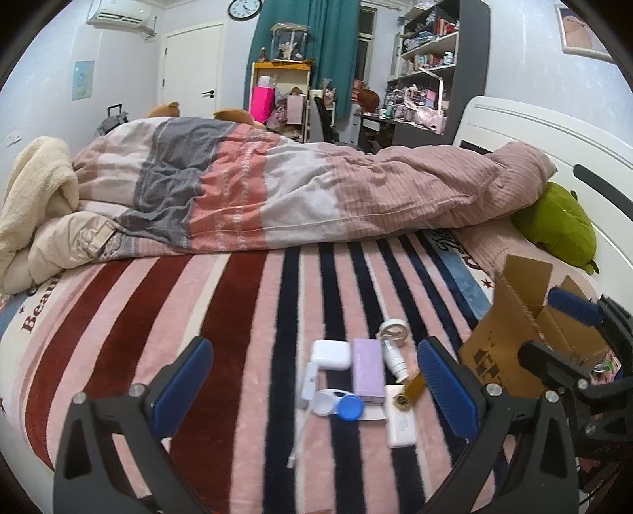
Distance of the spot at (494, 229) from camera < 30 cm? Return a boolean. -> false
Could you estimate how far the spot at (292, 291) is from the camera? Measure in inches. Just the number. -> 15.7
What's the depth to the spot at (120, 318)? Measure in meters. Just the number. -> 0.284
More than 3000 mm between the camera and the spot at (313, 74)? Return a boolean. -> false
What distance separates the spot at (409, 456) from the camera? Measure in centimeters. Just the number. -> 19.6
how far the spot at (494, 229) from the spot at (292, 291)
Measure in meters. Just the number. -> 0.583
